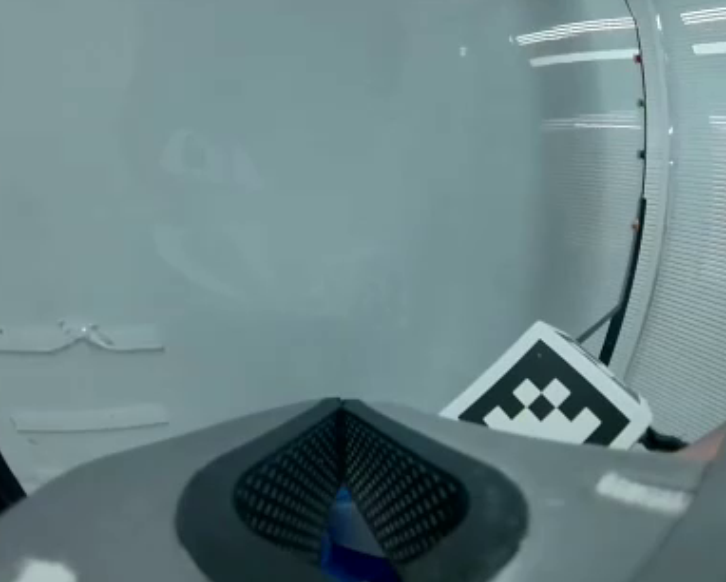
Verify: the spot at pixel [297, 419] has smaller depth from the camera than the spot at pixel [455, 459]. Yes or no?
No
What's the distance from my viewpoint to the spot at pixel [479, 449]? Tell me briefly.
That's 2.8 in.
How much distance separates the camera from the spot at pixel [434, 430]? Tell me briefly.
Roughly 3.3 in.
